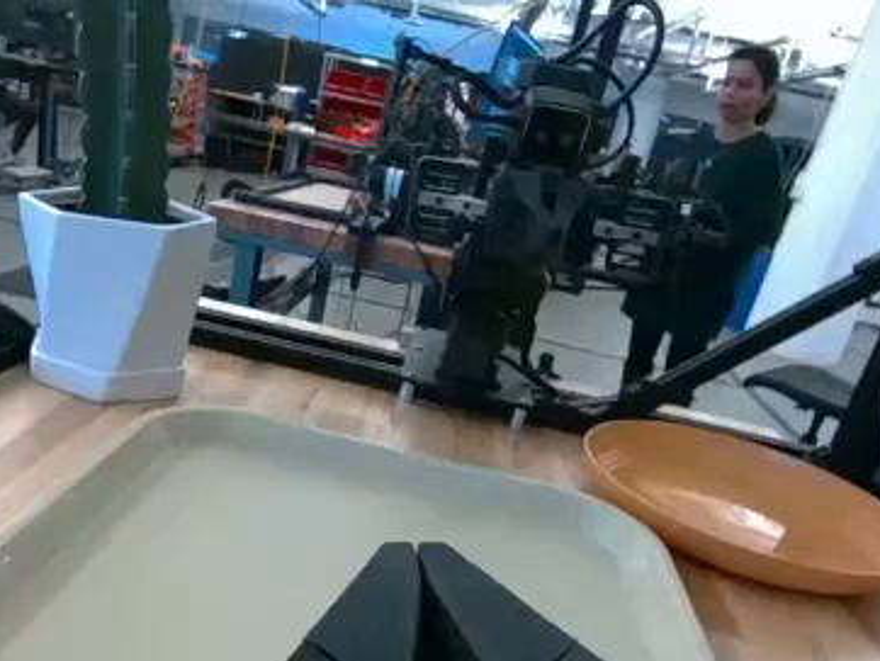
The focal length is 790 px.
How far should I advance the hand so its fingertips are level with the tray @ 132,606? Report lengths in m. 0.234 m
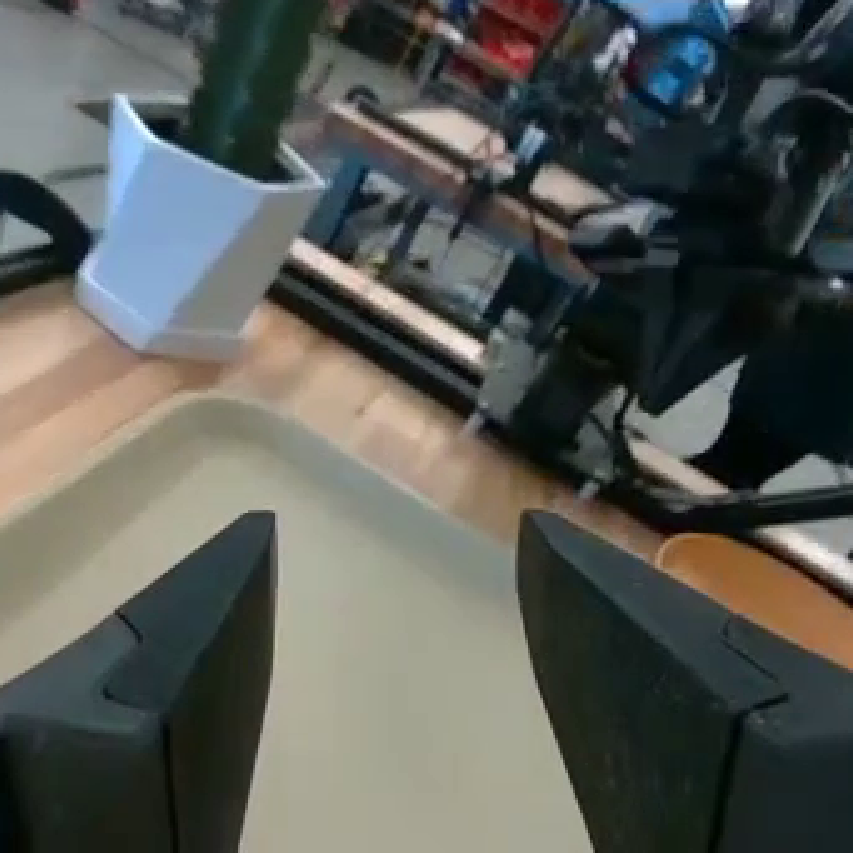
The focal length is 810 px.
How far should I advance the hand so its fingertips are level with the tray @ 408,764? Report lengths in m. 0.187 m
